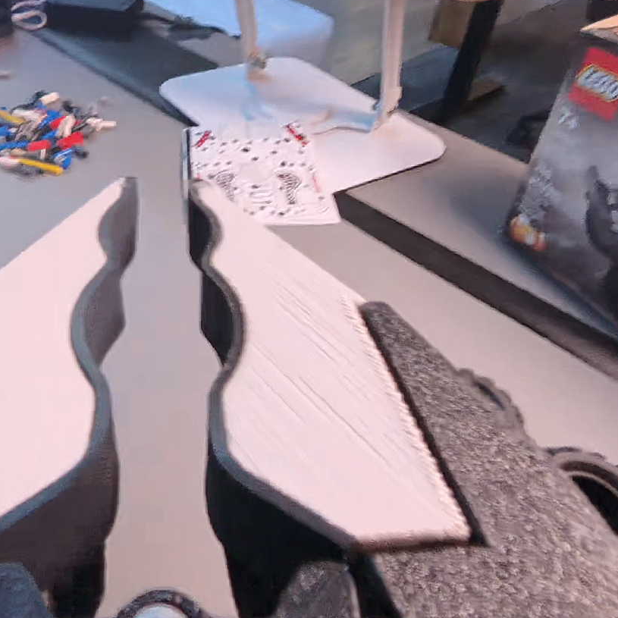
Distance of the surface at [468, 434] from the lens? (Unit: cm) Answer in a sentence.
I'd say 8.4 cm.
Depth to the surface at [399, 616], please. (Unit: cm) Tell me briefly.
Depth: 6.4 cm.
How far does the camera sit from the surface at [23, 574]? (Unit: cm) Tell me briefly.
5.7 cm from the camera.
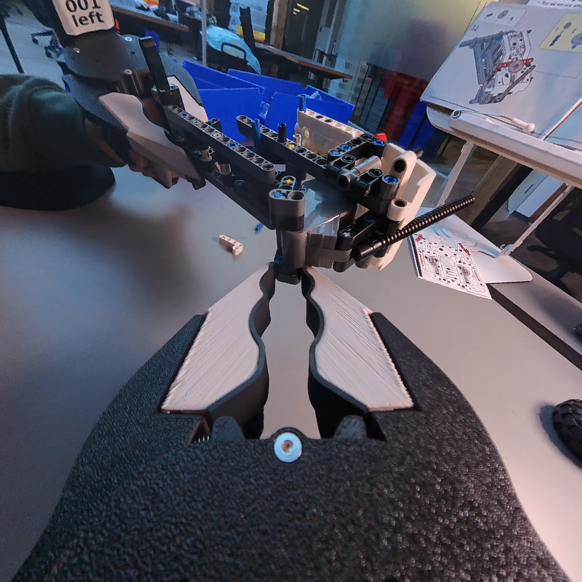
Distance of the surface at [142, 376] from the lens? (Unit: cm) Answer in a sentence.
I'd say 7.1 cm.
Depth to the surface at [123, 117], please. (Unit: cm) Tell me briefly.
Depth: 18.5 cm.
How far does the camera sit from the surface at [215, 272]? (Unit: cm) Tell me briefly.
25.6 cm from the camera.
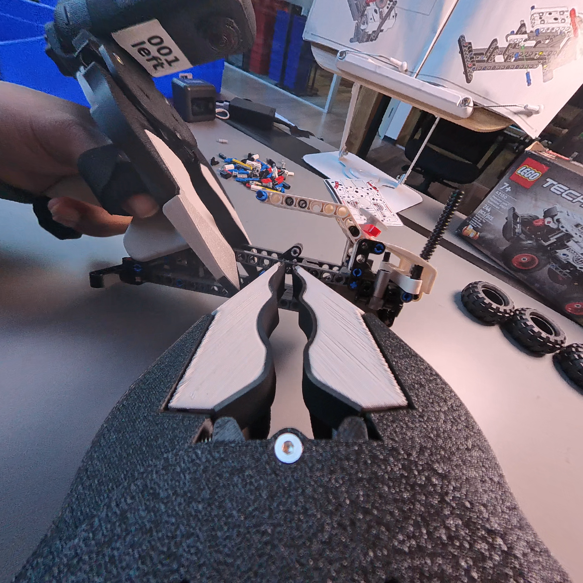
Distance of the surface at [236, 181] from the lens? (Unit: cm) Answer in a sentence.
I'd say 37.9 cm.
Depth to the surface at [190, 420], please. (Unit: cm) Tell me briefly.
Depth: 6.0 cm.
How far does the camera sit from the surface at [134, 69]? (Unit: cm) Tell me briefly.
15.4 cm from the camera.
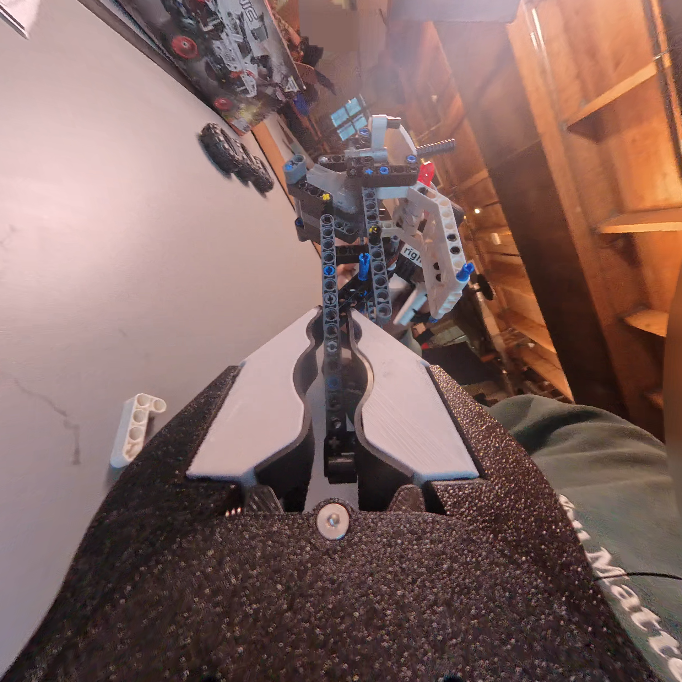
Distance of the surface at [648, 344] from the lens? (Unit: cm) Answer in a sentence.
I'd say 366.4 cm.
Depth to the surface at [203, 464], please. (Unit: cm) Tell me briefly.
Depth: 6.6 cm.
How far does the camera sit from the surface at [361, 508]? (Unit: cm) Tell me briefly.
12.5 cm from the camera.
